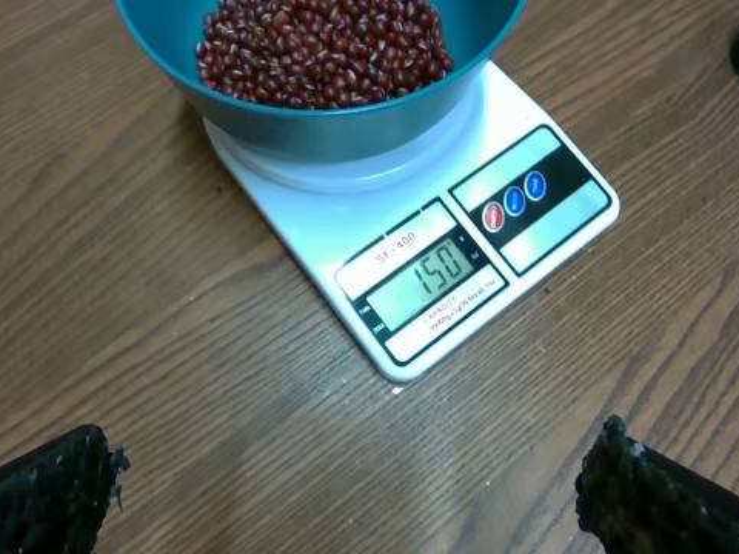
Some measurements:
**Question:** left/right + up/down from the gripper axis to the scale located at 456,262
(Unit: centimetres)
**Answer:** 4.8 centimetres right, 2.7 centimetres down.

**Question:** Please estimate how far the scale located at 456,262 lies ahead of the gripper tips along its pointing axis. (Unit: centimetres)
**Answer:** Around 14.9 centimetres.

